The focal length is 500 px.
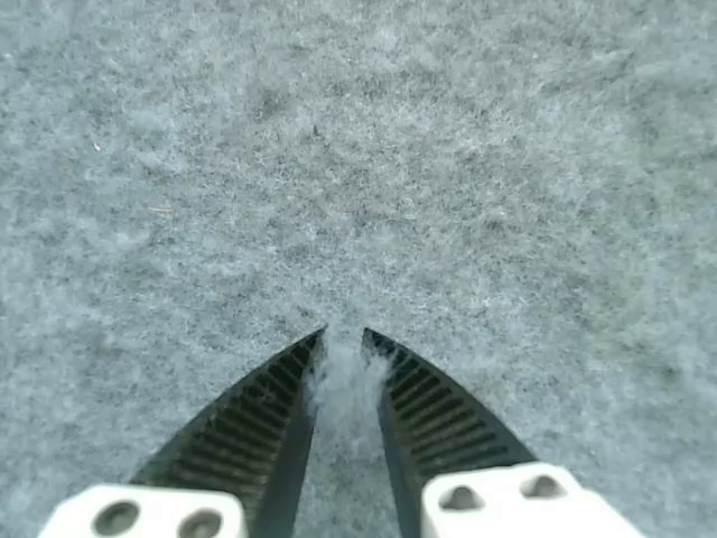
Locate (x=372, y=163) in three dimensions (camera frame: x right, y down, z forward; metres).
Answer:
(0.004, -0.030, 0.145)

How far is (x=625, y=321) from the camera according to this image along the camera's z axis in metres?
0.14

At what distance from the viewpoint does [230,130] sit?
5.81 inches

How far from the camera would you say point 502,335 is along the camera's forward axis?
5.46 inches

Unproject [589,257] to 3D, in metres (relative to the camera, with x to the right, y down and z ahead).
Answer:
(0.064, -0.002, 0.141)

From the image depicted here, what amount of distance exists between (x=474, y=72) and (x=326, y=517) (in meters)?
0.13

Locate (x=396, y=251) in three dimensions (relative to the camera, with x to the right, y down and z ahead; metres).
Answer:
(0.011, -0.004, 0.142)

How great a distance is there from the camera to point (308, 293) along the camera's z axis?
14.2 centimetres

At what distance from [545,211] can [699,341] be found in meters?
0.05

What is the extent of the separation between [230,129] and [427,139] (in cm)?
5.7

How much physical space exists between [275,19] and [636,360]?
141 mm

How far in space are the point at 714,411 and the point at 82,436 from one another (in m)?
0.17

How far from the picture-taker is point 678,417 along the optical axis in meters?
0.14

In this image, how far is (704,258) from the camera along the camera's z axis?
140mm

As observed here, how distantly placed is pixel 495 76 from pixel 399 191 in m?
0.04

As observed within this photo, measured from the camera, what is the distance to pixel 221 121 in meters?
0.15

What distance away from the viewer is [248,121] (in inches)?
5.81

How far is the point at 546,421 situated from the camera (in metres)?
0.14
